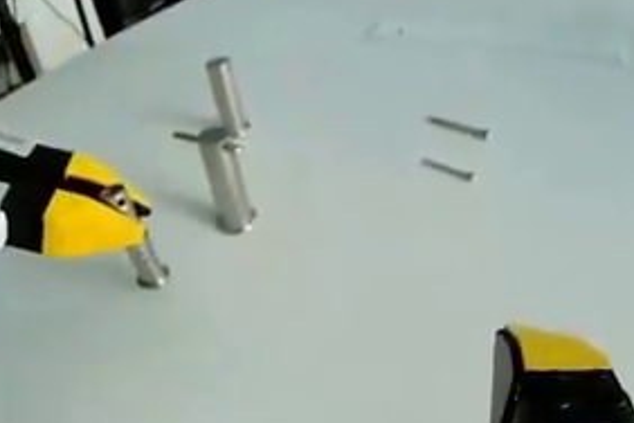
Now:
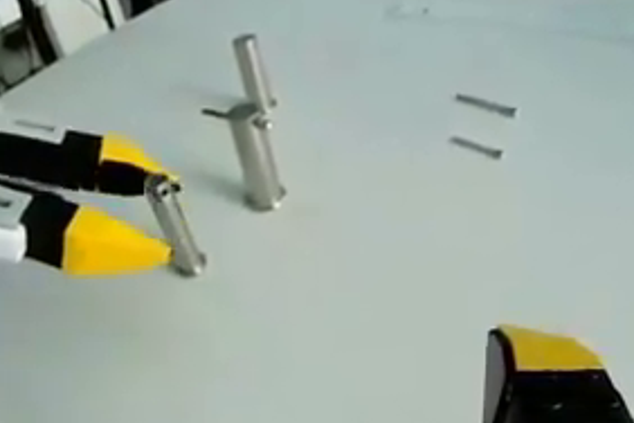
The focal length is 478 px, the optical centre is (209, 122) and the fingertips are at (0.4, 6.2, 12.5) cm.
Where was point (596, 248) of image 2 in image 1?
[573, 267]
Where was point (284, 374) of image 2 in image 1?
[257, 391]
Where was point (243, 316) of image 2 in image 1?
[216, 333]
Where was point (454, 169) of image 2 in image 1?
[429, 189]
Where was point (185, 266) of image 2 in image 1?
[149, 279]
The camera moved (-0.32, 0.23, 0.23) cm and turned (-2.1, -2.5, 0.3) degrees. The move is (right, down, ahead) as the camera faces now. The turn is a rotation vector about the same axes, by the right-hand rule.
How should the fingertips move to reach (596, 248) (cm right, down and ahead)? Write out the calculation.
Same point in image 1: (573, 267)
Lens distortion: too large to triangulate
Depth ≈ 17.4 cm
Right of the camera ≈ 19.4 cm
Down from the camera ≈ 6.3 cm
Offset = (right, down, depth) - fingertips = (19.4, 6.3, 17.4) - (0.4, 6.2, 12.5) = (19.0, 0.1, 4.9) cm
Would closing now pinch that exact spot? no
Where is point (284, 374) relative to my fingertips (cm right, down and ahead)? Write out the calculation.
Same point in image 1: (257, 391)
Lens distortion: too large to triangulate
Depth ≈ 18.3 cm
Right of the camera ≈ 3.2 cm
Down from the camera ≈ 10.8 cm
Offset = (right, down, depth) - fingertips = (3.2, 10.8, 18.3) - (0.4, 6.2, 12.5) = (2.8, 4.6, 5.8) cm
Would closing now pinch that exact spot? no
